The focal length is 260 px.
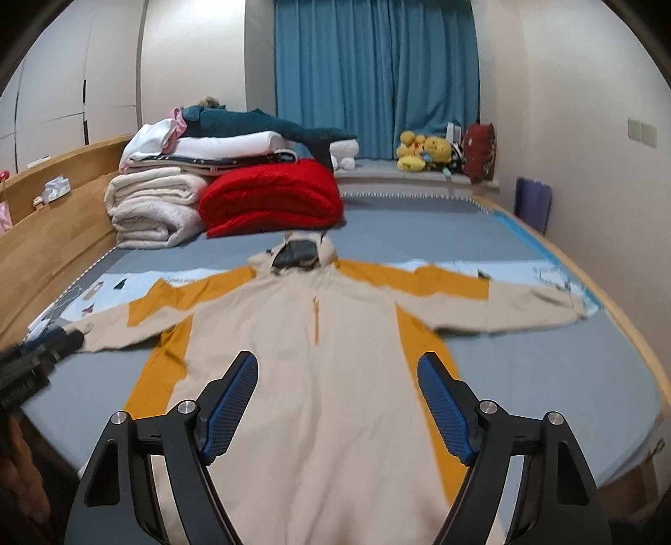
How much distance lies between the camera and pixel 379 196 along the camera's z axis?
1339mm

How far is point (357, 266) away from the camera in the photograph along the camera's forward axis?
686 mm

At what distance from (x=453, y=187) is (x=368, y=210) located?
22.92 inches

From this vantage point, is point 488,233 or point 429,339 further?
point 488,233

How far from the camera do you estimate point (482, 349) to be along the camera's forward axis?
1.419 feet

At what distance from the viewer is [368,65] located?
140.9 centimetres

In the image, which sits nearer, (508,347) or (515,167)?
(508,347)

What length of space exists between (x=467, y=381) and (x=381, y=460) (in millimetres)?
205

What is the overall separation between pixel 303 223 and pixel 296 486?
0.846 m

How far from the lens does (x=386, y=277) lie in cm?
64.6

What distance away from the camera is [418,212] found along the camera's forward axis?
111.4cm

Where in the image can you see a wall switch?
(647,132)

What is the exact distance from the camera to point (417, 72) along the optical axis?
141.4cm

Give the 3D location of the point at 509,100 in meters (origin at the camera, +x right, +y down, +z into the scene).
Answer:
(0.972, -1.029, 0.921)

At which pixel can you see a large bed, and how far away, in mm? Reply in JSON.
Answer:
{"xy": [524, 348], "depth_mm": 416}

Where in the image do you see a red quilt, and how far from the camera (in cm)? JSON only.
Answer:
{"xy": [269, 197], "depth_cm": 87.3}

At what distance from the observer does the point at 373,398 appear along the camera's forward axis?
1.167 feet

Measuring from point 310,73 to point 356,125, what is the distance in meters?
0.565

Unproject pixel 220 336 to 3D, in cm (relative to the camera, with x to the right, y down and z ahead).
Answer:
(-23.4, 10.6, 47.9)

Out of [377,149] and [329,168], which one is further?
[377,149]
